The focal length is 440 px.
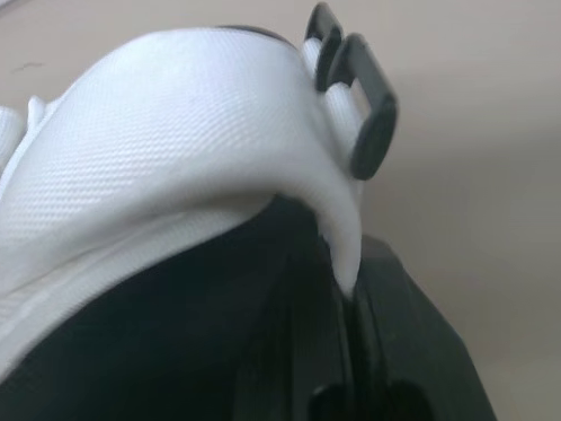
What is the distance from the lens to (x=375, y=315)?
0.207ft

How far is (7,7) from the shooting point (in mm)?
318

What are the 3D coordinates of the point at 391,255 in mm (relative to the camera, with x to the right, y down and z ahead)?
(19, 8, 75)

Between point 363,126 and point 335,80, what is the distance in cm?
2.4

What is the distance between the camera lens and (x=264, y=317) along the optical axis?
0.214 ft

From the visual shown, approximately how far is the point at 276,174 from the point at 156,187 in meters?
0.018

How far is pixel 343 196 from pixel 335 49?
50 millimetres

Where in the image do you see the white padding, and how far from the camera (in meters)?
(158, 141), 0.074 meters

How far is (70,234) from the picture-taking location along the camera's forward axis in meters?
0.071

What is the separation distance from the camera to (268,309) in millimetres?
66

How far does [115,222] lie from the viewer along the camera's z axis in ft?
0.226

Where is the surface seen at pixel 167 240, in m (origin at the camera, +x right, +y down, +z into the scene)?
(-0.018, 0.005, 0.070)

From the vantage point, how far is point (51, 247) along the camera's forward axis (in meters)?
0.072

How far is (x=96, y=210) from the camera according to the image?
0.069 m
